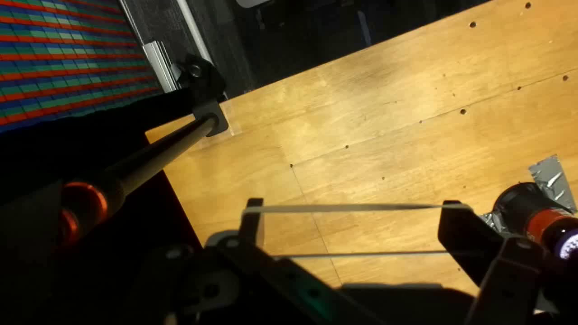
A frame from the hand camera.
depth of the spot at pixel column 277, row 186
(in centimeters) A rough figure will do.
about 60 centimeters
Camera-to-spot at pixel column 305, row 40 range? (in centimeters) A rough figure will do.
about 133 centimeters
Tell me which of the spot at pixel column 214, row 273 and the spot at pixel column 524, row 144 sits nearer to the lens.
the spot at pixel column 214, row 273
